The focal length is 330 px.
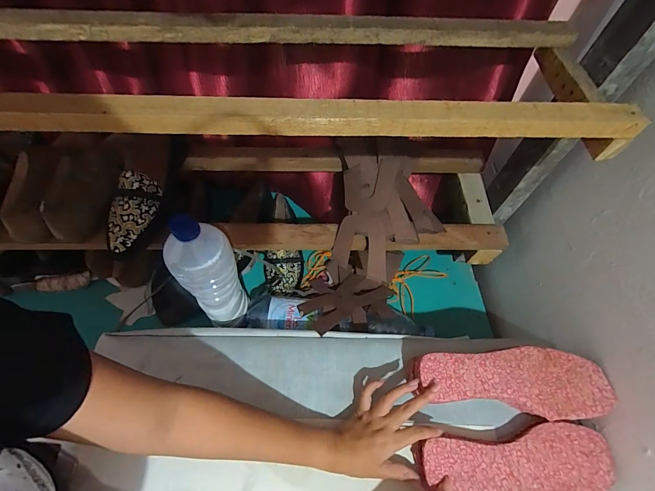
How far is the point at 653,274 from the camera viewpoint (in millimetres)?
378

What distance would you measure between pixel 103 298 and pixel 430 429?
0.625 metres

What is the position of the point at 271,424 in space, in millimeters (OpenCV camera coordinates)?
(-63, 197, 368)

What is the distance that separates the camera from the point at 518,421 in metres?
0.458

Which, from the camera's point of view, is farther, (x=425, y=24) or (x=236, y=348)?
(x=236, y=348)

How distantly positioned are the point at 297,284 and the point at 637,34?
577 millimetres

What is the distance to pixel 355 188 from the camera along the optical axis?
0.547 m

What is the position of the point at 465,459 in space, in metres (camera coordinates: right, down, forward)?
(0.167, 0.259, 0.404)

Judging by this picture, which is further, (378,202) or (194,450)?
(378,202)

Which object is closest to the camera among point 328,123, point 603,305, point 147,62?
point 328,123

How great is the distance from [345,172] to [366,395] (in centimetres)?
34.3

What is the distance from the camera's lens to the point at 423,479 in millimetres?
399

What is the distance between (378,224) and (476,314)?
33.5 cm

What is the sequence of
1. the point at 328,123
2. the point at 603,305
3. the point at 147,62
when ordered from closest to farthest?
the point at 328,123 → the point at 603,305 → the point at 147,62

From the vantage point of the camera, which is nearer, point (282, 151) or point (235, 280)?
point (235, 280)

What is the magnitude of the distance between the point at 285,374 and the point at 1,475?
0.318 metres

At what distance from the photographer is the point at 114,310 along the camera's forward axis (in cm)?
65.1

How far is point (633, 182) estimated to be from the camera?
0.399 m

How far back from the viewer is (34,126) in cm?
29.0

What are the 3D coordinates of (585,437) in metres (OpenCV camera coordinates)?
(0.331, 0.247, 0.427)

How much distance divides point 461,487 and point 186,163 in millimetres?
621

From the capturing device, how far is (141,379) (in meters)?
0.298

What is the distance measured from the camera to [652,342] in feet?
1.234
